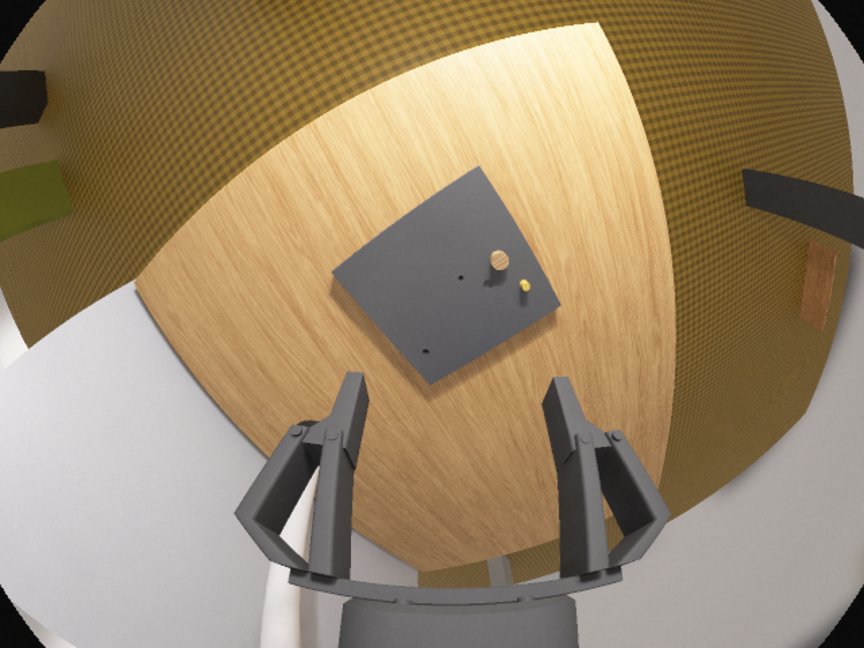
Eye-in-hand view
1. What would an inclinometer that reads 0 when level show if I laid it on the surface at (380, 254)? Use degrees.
Approximately 0 degrees
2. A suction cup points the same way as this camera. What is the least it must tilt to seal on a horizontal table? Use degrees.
Approximately 27 degrees
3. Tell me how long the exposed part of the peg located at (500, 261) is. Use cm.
Approximately 1 cm
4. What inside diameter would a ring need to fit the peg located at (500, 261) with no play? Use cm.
Approximately 2 cm
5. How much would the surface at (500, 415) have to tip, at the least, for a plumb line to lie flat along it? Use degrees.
Approximately 90 degrees
